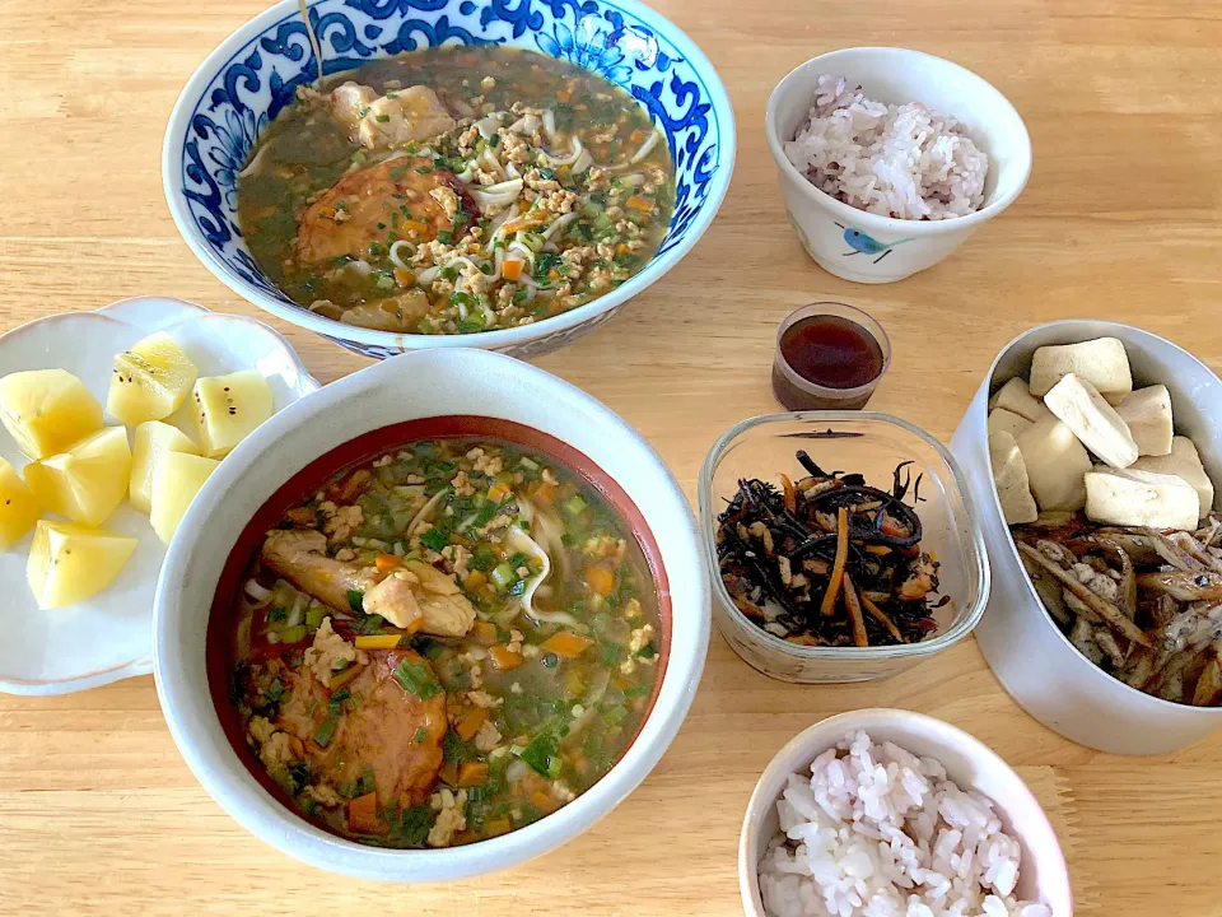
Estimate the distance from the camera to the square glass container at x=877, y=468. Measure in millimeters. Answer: 409
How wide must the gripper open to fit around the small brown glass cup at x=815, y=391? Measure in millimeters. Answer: 47
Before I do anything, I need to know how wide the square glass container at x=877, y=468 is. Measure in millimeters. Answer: 102
